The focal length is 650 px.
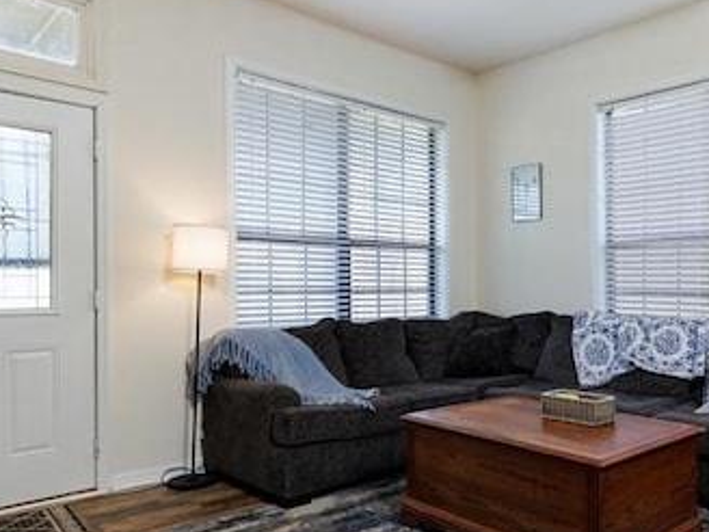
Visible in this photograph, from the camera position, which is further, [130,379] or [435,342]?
[435,342]

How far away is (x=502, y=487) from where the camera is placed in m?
2.48

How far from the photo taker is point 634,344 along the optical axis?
3.72 meters

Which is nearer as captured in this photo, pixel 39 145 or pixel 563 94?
pixel 39 145

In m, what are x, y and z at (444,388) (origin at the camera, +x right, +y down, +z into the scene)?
(0.57, 0.77, 4.04)

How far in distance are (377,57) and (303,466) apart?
9.89 ft

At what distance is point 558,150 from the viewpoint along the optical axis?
4.76m

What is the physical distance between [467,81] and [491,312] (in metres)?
1.96

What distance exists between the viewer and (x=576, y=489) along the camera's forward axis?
2.16 meters

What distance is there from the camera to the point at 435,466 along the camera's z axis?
2.82 m

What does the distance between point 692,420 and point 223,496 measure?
2.41 metres

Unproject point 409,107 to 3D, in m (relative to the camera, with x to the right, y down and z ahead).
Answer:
(0.45, -1.21, 5.09)

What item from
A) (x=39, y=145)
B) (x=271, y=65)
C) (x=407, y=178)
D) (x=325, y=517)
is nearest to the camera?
(x=325, y=517)

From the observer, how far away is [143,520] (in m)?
3.27

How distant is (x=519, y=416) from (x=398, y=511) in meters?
0.79

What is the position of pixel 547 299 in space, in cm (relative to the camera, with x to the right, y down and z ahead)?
(148, 26, 481)

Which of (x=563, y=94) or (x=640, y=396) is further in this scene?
(x=563, y=94)

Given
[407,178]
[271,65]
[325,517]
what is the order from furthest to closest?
[407,178], [271,65], [325,517]

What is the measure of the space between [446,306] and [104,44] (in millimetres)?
2915

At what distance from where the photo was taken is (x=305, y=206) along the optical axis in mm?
4611

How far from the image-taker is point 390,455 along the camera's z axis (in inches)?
143

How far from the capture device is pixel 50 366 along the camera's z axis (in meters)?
3.65

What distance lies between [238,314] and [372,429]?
1.22 m
